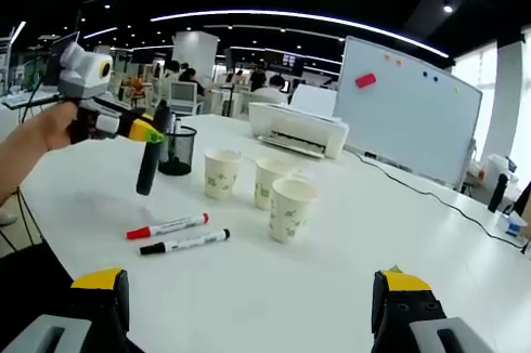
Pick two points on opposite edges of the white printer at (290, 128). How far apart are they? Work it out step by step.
True size ≈ 41.5 cm
Endpoints: (249, 118), (344, 142)
Size in pixels = √((344 − 249)² + (142 − 118)²) = 98 px
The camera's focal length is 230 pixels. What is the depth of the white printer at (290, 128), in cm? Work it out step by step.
Depth = focal length × true size / size in pixels = 230 × 41.5 / 98 = 97.4 cm
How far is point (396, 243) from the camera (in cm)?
38.0
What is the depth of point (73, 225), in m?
0.263
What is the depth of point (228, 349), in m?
0.166
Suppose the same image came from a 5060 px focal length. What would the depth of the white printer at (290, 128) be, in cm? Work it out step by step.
Depth = focal length × true size / size in pixels = 5060 × 41.5 / 98 = 2142.8 cm
